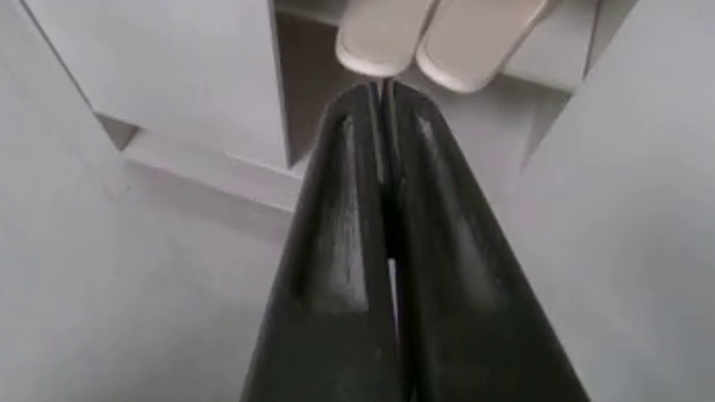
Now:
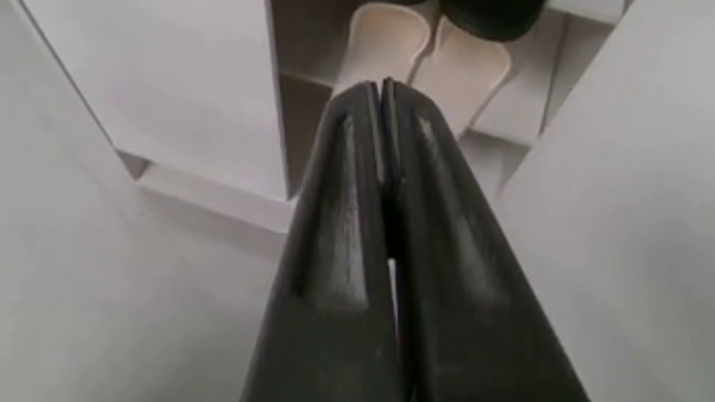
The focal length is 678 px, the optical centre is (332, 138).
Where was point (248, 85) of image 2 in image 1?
[238, 14]
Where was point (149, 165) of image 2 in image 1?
[136, 133]
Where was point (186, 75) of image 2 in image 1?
[165, 5]
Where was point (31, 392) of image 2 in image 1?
[2, 388]
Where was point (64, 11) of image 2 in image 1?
out of view
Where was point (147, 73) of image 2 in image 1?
[120, 6]
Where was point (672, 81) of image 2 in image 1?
out of view
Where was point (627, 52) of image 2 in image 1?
out of view
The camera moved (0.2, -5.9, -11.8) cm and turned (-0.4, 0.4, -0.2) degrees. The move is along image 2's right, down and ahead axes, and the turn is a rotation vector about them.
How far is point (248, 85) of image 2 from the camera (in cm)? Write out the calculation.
Match in image 1: (238, 14)
Lens distortion: small
With the camera's turn undone = (238, 14) rotated by (0.4, -0.4, 0.2) degrees = (233, 9)
Disparity in y = 9 - 85 = -76 px
Pixels from centre = 9 - 138 = -129 px
Depth = (focal length · move down - pixels from centre · move ahead) / disparity = (678 · (-5.9) - (-129) · (-11.8)) / (-76) = (-4000.2 - 1522.2) / (-76) = -5522.4 / (-76) = 72.7 cm
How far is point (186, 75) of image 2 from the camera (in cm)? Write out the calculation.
Match in image 1: (165, 5)
Lens distortion: small
With the camera's turn undone = (165, 5) rotated by (0.4, -0.4, 0.2) degrees = (160, -1)
Disparity in y = -1 - 75 = -76 px
Pixels from centre = -1 - 138 = -139 px
Depth = (focal length · move down - pixels from centre · move ahead) / disparity = (678 · (-5.9) - (-139) · (-11.8)) / (-76) = (-4000.2 - 1640.2) / (-76) = -5640.4 / (-76) = 74.2 cm
